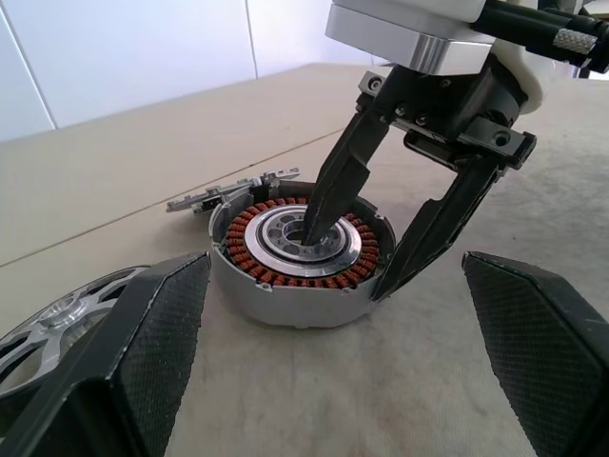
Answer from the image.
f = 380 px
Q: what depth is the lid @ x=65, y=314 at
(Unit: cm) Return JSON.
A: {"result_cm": 16.5}
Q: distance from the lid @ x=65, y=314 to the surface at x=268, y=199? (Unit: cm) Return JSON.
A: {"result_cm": 12.1}
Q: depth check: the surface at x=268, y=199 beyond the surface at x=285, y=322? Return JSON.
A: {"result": true}
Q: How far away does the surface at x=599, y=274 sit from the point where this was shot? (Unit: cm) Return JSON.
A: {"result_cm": 19.0}
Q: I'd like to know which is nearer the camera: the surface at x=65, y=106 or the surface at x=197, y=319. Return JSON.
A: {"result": "surface at x=197, y=319"}
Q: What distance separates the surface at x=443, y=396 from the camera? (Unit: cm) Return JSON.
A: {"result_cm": 13.9}
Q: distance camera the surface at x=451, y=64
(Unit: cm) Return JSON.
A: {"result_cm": 11.0}
